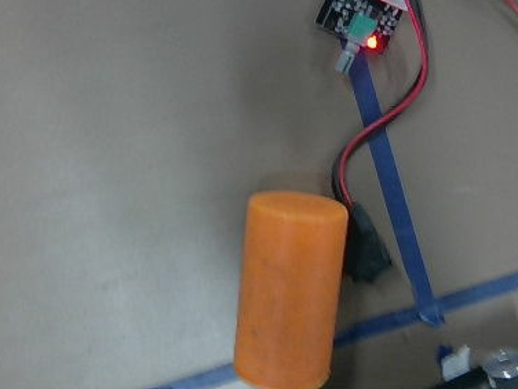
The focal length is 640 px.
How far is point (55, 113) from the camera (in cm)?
29.6
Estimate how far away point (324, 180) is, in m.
0.31
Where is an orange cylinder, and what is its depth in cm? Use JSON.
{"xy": [295, 231], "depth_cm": 27.3}
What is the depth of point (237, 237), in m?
0.32
